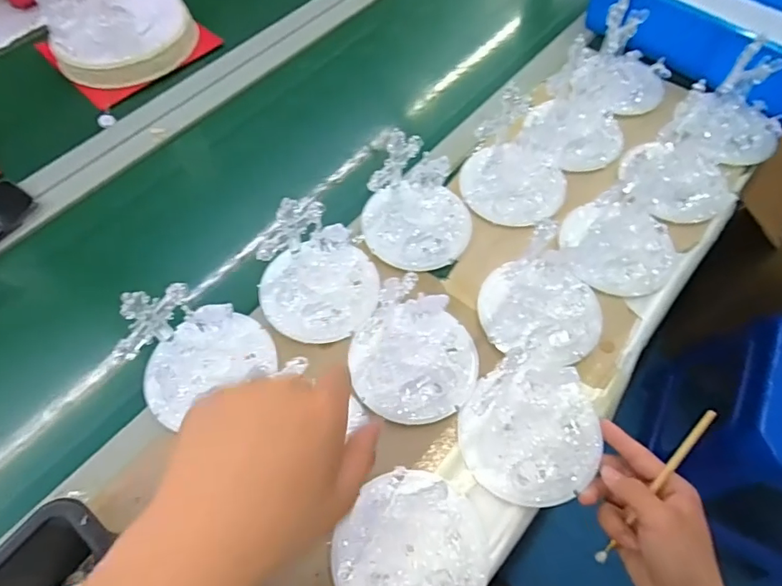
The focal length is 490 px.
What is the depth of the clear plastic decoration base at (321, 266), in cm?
50.1
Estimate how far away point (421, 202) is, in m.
0.50
